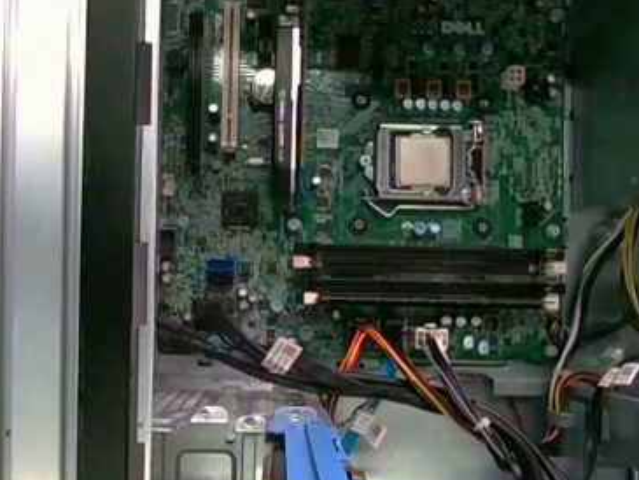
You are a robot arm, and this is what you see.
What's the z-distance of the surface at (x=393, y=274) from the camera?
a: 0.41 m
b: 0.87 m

a

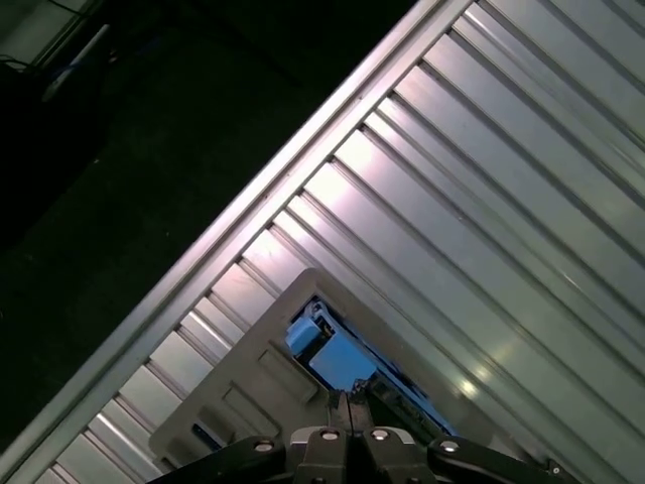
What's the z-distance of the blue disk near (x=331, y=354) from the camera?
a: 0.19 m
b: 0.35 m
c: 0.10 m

a

